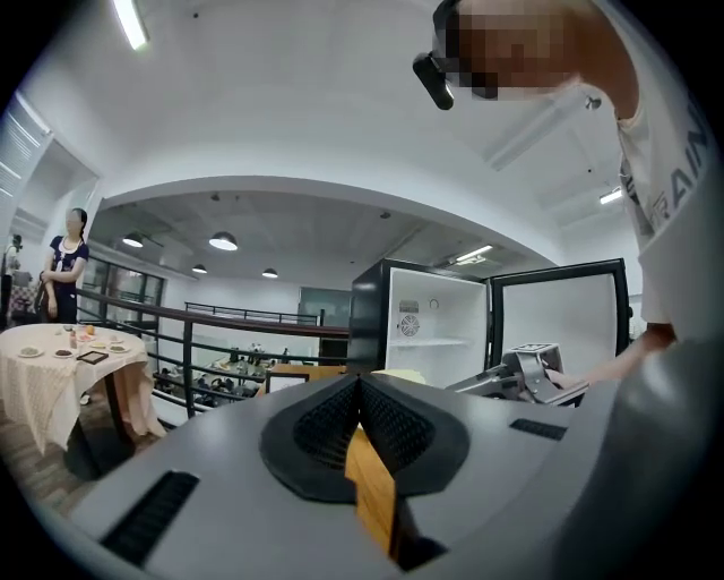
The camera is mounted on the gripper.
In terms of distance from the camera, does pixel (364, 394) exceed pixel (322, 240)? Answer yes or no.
No.

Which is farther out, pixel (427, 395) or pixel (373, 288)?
pixel (373, 288)

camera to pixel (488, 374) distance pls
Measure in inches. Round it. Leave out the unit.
7

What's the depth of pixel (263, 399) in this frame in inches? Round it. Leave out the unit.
3

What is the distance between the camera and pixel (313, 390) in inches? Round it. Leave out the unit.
3

